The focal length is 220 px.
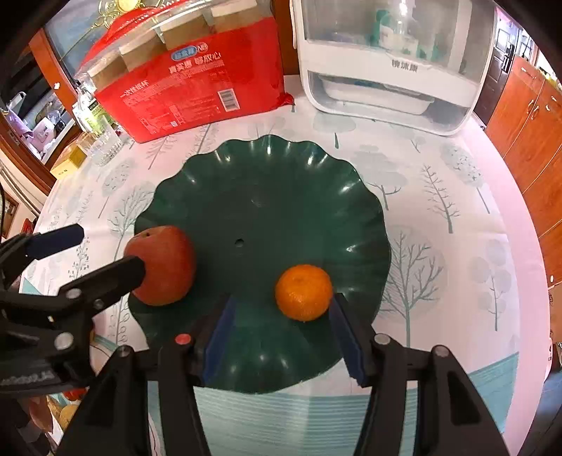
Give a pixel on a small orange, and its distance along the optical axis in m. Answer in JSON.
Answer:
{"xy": [304, 293], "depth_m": 0.131}

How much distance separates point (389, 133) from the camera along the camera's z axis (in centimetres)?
23.4

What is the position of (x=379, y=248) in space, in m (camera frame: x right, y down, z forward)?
(0.072, 0.005, 0.148)

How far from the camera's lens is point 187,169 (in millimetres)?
210

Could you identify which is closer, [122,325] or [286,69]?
[122,325]

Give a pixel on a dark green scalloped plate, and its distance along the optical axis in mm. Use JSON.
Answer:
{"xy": [267, 147], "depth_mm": 209}

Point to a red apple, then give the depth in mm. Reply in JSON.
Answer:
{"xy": [164, 265], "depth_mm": 131}

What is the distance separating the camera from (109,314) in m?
0.177

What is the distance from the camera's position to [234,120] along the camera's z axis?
280 millimetres

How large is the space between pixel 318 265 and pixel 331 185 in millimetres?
74

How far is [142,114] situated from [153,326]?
29.9 centimetres

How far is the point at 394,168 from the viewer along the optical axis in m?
0.208

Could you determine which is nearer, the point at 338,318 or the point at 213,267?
the point at 338,318

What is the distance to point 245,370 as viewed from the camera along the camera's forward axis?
0.129 metres

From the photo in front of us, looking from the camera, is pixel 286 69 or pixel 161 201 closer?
pixel 161 201

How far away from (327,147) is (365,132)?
64 mm

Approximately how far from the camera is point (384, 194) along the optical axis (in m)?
0.195

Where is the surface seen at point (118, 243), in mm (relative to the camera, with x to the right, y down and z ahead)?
(-206, 3, 213)

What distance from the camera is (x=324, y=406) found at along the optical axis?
0.416 feet

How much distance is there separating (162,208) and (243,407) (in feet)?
0.662

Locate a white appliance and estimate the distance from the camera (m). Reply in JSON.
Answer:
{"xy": [386, 70], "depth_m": 0.158}
